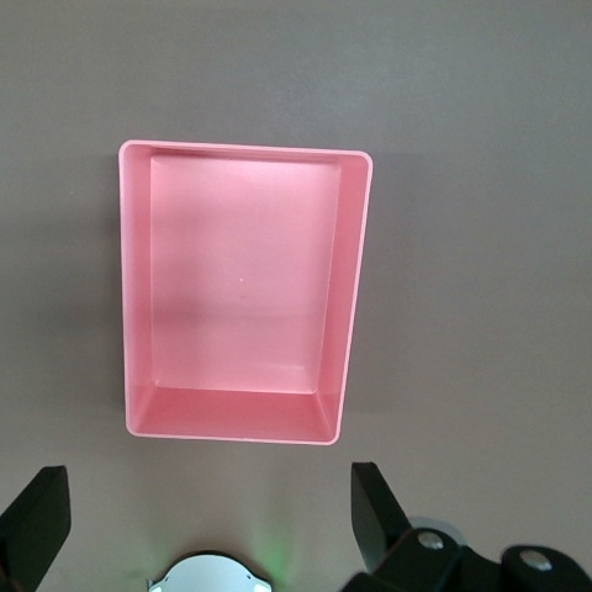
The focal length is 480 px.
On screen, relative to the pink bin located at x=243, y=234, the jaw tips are lower.
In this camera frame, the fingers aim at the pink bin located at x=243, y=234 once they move up.
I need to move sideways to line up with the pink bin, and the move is 0.6 inches right.
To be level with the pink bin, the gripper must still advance 16.6 inches.
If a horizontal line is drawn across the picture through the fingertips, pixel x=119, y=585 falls below it.
